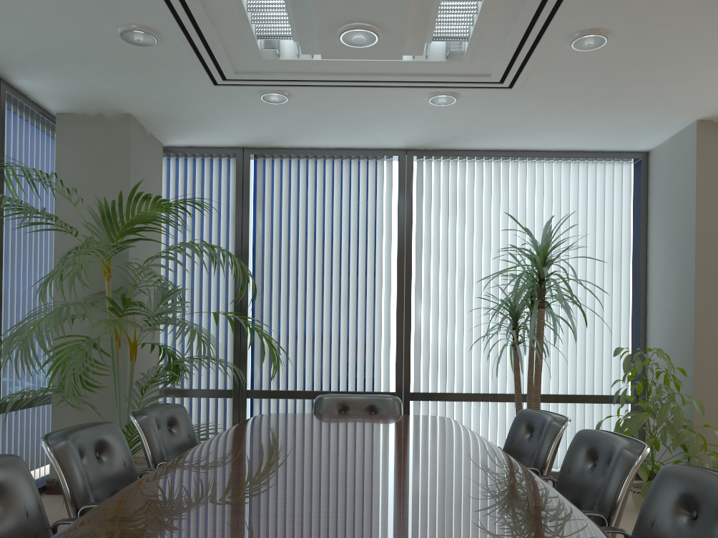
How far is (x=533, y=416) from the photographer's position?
3.62 meters

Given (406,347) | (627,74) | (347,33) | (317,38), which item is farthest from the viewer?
(406,347)

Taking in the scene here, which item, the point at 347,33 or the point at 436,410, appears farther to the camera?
the point at 436,410

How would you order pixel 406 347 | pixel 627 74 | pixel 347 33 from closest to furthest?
pixel 347 33, pixel 627 74, pixel 406 347

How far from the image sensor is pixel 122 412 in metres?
4.92

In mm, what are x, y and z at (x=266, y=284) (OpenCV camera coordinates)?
(-877, 152, 5993)

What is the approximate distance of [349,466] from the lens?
2444mm

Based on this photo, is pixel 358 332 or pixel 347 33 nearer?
pixel 347 33

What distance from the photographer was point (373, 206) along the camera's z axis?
604 centimetres

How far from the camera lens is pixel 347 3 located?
3147 millimetres

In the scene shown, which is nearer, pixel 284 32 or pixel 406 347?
pixel 284 32

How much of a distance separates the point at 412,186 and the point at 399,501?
14.2ft

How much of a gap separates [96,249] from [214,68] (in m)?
1.42

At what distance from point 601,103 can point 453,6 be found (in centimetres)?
179

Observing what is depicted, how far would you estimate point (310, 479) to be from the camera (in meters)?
2.20

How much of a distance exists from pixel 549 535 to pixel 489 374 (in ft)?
14.2

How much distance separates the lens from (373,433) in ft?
11.0

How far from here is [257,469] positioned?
2366mm

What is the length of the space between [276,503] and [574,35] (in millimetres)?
3206

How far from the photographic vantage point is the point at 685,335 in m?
5.08

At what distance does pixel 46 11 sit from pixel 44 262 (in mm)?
2356

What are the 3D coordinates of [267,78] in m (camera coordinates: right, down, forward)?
(-0.62, -1.28, 4.45)

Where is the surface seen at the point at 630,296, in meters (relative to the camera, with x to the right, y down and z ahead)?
(2.58, 0.27, 5.99)
